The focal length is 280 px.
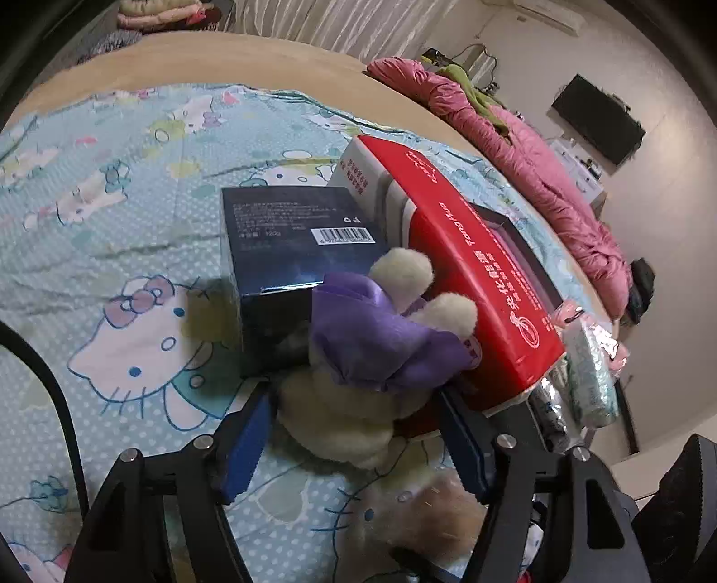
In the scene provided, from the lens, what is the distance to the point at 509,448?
64mm

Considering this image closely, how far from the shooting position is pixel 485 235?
14.4 cm

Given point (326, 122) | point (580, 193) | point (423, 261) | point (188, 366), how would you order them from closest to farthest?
point (423, 261) → point (188, 366) → point (326, 122) → point (580, 193)

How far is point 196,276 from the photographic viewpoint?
0.499 ft

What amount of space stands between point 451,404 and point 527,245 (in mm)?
351

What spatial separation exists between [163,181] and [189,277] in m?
0.11

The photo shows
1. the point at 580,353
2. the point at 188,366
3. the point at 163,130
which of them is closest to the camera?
the point at 188,366

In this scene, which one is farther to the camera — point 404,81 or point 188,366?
point 404,81

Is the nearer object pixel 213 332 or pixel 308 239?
pixel 308 239

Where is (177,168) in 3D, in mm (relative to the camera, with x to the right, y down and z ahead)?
(-160, -113, 193)

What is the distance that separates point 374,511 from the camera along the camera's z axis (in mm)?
113

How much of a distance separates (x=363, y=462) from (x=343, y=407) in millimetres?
36

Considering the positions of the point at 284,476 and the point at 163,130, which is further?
the point at 163,130

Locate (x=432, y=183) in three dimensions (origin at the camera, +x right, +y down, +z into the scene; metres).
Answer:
(0.044, -0.066, 0.156)

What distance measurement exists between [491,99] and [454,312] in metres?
1.59

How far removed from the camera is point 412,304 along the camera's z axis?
0.324ft

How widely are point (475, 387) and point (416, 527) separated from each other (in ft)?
0.25

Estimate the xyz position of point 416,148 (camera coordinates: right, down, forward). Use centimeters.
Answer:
(10.9, -27.2, 46.9)

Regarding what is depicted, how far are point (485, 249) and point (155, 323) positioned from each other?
18.1 centimetres

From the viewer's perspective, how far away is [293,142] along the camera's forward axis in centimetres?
29.0

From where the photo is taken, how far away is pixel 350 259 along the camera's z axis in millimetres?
118

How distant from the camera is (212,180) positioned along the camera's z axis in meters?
0.20

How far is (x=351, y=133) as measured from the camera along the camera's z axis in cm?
37.0
